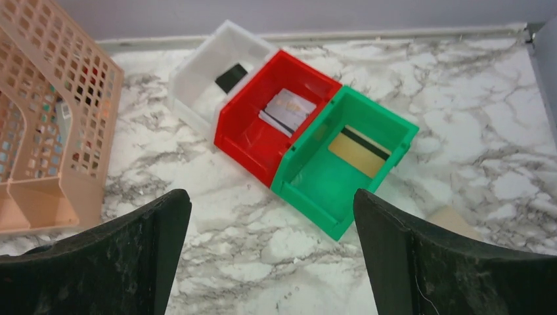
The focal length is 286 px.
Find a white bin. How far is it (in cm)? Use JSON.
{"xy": [190, 80], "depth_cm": 49.4}
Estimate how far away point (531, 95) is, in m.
0.45
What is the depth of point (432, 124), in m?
0.45
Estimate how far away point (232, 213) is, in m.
0.44
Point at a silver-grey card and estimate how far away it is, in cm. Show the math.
Position in the image: (286, 110)
Opposite edges: (273, 126), (299, 96)
Apparent size = √((299 − 273)² + (126 − 96)²) = 40 px
Physical size ≈ 7.1 cm
Depth = focal length × physical size / apparent size = 286 × 7.1 / 40 = 50.8 cm
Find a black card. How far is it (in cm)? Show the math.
Position in the image: (230, 77)
Opposite edges: (220, 87), (241, 66)
Apparent size = √((241 − 220)² + (87 − 66)²) = 30 px
Physical size ≈ 5.9 cm
Depth = focal length × physical size / apparent size = 286 × 5.9 / 30 = 56.2 cm
